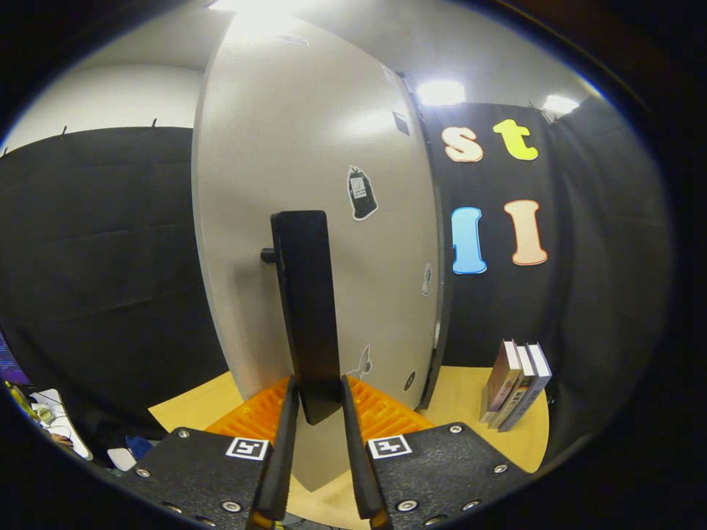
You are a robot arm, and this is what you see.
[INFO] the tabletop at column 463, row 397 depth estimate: 571 mm
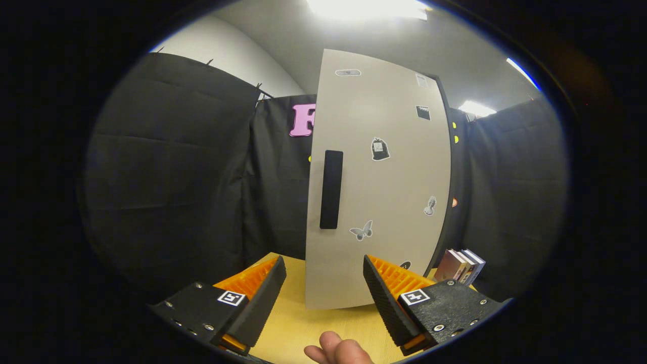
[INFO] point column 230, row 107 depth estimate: 846 mm
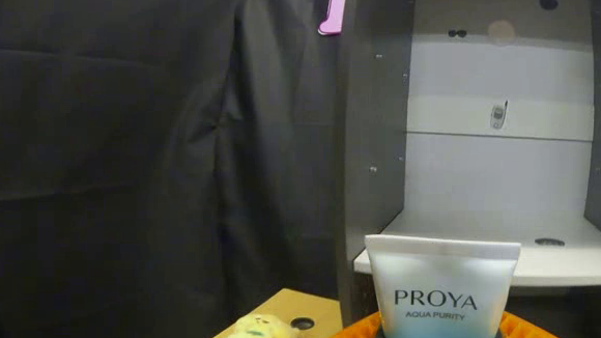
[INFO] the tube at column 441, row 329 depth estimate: 95 mm
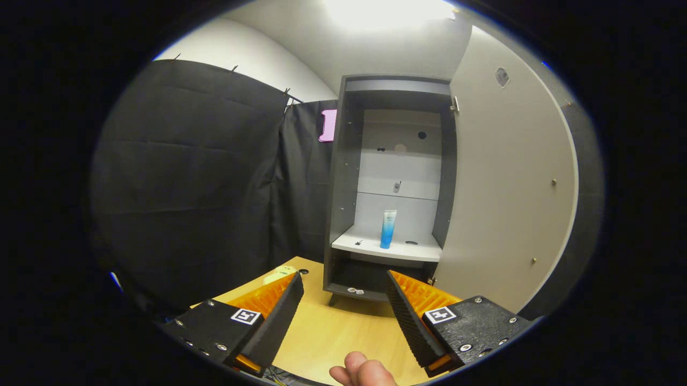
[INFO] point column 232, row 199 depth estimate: 856 mm
